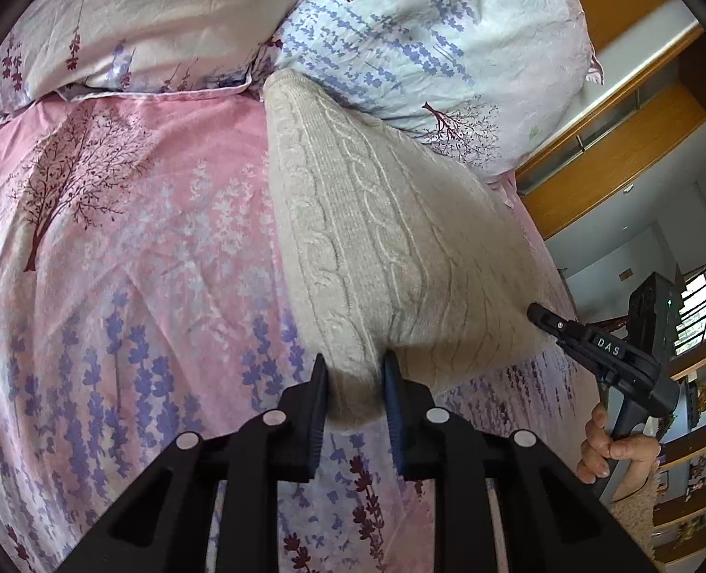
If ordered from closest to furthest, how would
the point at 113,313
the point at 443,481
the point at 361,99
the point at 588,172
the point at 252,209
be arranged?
the point at 443,481
the point at 113,313
the point at 252,209
the point at 361,99
the point at 588,172

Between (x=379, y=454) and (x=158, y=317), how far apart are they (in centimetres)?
12.6

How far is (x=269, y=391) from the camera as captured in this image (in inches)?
4.64

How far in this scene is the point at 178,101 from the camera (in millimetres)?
166

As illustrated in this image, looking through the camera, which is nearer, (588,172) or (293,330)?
(293,330)

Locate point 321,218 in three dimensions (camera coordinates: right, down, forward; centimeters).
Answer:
(-1.4, -3.0, 12.6)

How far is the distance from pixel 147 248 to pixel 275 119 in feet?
0.351

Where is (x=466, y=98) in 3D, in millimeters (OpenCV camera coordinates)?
(113, -191, 232)

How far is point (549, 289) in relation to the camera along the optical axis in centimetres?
41.4

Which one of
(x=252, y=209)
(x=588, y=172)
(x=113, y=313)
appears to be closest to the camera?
(x=113, y=313)

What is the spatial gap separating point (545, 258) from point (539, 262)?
0.207 feet

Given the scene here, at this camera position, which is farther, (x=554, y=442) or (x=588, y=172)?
(x=588, y=172)

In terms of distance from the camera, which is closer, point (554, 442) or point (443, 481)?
point (443, 481)

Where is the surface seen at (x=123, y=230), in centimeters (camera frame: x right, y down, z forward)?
(-11.2, -2.8, 10.8)

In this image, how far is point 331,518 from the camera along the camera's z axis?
0.105 m

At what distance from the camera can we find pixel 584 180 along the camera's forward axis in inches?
45.91

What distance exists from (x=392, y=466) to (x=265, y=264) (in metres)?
0.127

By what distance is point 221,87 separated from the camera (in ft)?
0.599

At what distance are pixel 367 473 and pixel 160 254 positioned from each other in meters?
0.149

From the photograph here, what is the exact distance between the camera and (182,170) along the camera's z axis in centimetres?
14.3

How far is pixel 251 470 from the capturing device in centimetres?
5.5

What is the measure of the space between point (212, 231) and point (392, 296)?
0.097 meters

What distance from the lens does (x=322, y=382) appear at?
0.325 feet
